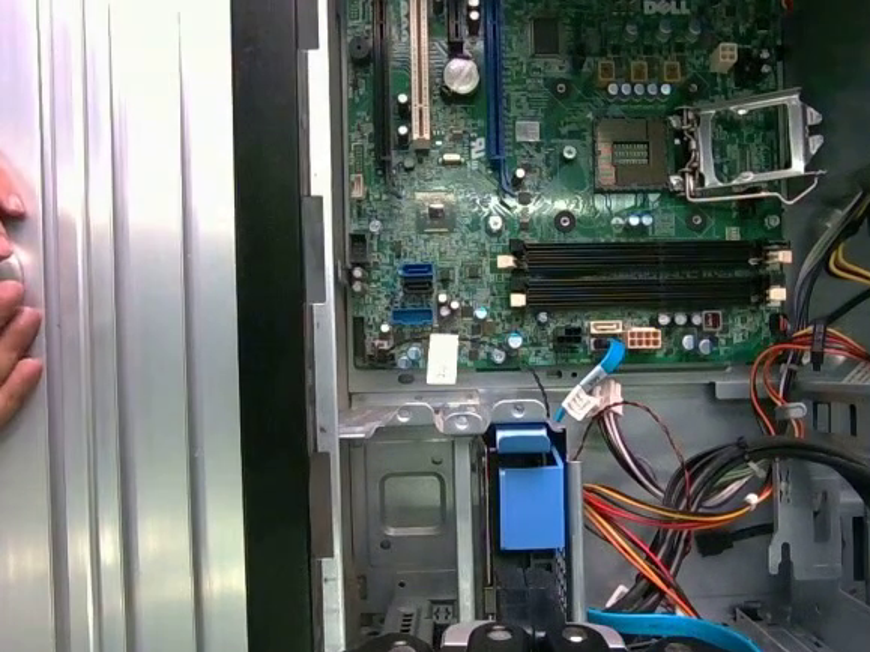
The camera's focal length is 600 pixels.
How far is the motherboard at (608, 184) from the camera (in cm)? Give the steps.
Real size ≈ 22.1 cm
Edges: (347, 184), (750, 184)
Size in the image = 750 − 347 = 403 px
Depth = focal length × real size / size in the image = 600 × 22.1 / 403 = 32.9 cm
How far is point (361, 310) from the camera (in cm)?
32.7
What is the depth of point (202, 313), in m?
0.343
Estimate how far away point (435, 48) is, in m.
0.325
